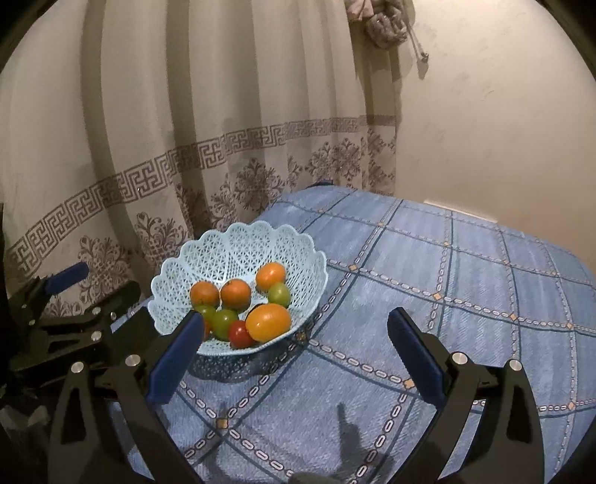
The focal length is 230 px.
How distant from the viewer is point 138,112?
0.221 metres

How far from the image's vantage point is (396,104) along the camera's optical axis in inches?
34.14

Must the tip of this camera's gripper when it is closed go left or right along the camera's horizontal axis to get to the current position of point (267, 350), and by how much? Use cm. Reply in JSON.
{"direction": "left", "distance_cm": 3.1}

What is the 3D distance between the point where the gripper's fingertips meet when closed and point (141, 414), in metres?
0.101

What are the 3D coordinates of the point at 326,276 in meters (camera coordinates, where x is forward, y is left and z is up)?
(0.235, -0.031, -0.031)

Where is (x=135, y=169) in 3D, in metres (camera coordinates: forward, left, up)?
(0.252, 0.226, 0.107)

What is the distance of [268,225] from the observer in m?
0.335

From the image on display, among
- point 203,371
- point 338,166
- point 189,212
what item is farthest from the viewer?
point 338,166

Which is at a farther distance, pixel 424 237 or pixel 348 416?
pixel 424 237

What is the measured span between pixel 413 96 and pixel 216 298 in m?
1.126

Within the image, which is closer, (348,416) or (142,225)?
(348,416)

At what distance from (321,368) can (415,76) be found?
116.9cm

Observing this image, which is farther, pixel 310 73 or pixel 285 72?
pixel 310 73

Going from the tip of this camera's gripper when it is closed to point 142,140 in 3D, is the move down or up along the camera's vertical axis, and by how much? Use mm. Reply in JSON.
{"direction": "up", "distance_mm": 183}

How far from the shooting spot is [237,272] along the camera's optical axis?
1.092 feet

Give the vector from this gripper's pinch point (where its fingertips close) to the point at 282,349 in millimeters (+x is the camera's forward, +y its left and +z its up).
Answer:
(96, 15, -73)

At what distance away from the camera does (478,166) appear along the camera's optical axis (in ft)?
2.429

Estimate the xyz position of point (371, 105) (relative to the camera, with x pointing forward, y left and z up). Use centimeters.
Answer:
(87.6, -35.0, 64.8)

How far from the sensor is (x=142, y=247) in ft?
1.044

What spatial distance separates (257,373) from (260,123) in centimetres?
46.1

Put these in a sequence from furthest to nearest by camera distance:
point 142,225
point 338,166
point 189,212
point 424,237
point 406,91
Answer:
point 406,91 → point 338,166 → point 189,212 → point 424,237 → point 142,225

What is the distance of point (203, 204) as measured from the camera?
0.403 m

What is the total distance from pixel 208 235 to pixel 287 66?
46.3 cm

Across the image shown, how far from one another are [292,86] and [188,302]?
0.544 m

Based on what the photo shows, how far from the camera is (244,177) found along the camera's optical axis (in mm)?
510

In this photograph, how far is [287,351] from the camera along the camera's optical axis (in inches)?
8.78

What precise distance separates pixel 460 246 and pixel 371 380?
0.948 ft
